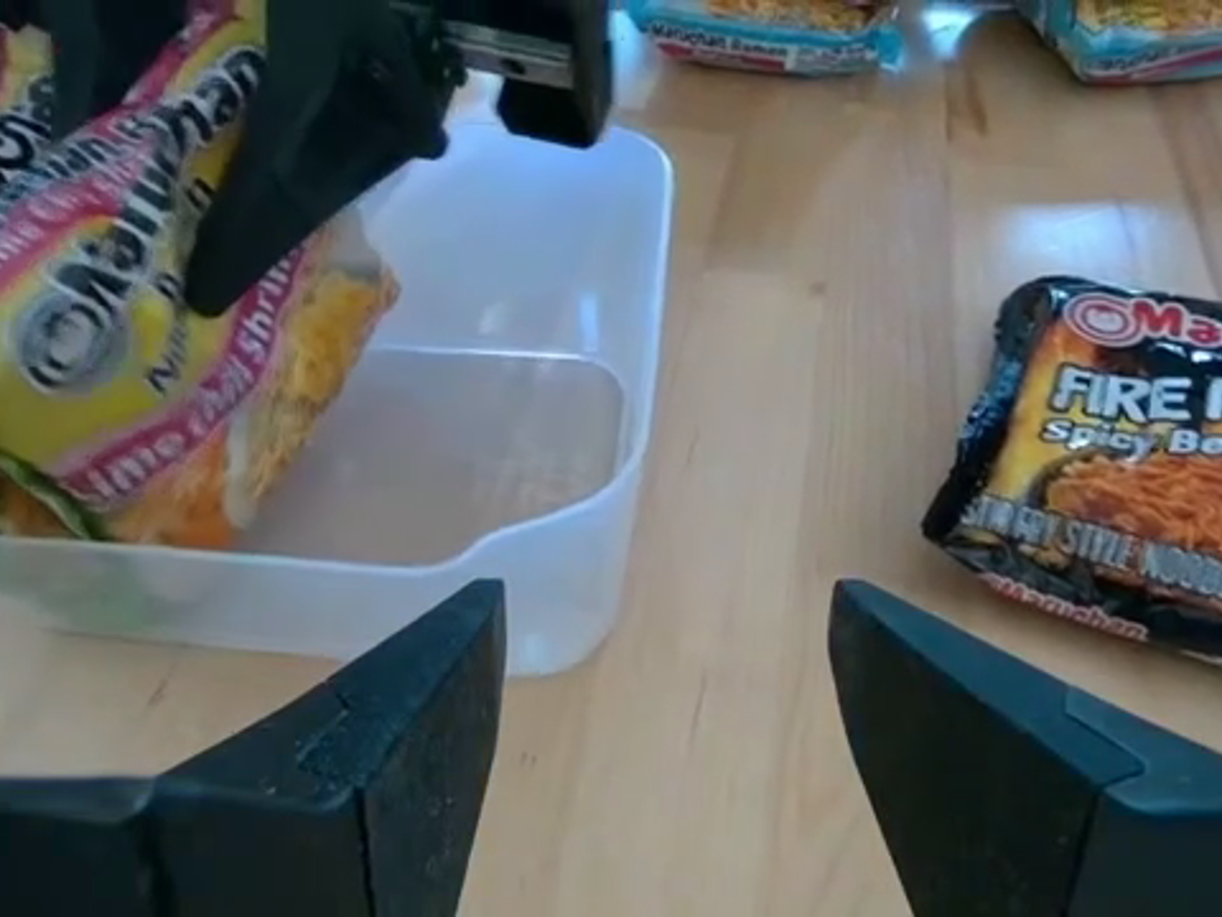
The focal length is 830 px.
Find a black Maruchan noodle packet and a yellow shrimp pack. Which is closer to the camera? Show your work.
Black Maruchan noodle packet: pixel (1167, 500), depth ≈ 20.8 cm
Yellow shrimp pack: pixel (141, 406), depth ≈ 18.6 cm
Comparison: 18.6 < 20.8
Closer to the camera: yellow shrimp pack
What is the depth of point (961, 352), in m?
0.289
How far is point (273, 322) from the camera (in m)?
0.215
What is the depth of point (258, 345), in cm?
21.2
